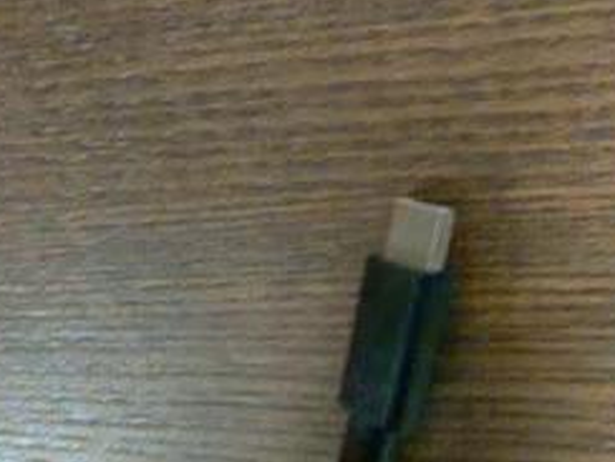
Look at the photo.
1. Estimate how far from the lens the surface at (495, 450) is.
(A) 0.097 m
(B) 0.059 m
A
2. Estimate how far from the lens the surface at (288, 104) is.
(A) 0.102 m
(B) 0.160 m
A
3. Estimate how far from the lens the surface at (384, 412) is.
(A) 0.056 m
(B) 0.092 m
B
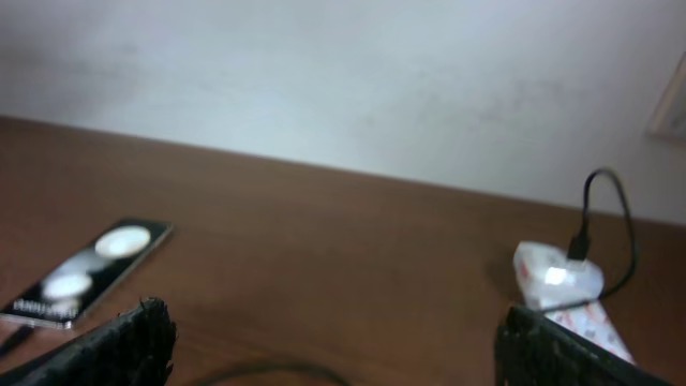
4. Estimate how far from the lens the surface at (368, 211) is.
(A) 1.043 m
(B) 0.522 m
B
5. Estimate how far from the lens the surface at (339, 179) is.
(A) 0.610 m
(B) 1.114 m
A
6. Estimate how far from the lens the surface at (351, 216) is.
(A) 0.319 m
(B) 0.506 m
B
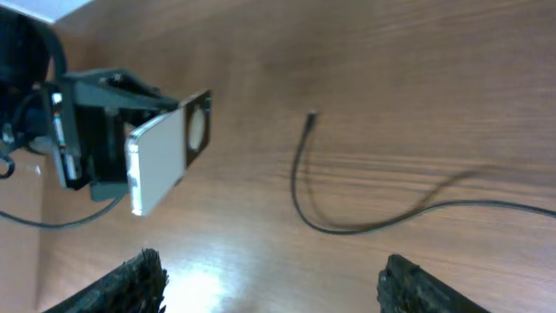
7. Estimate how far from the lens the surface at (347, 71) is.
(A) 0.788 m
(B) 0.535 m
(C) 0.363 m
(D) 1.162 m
C
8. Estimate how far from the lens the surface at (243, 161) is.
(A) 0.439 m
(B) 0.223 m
A
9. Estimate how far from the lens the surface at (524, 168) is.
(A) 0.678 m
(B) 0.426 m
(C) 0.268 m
C
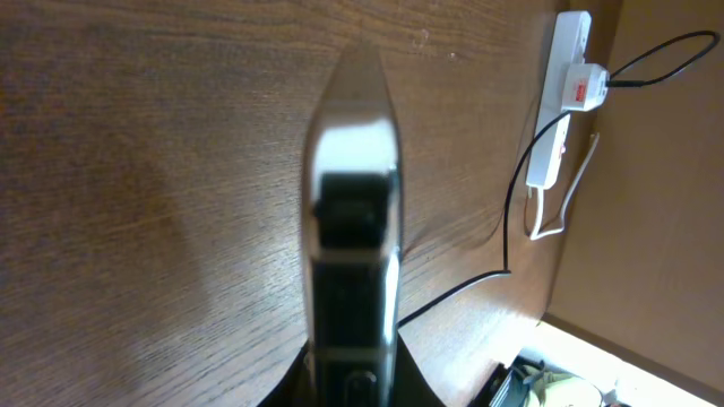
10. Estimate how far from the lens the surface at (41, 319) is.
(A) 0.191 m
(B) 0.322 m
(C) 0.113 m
C
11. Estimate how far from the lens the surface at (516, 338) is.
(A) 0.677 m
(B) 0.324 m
A
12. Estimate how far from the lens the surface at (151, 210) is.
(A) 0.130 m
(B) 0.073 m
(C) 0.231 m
A
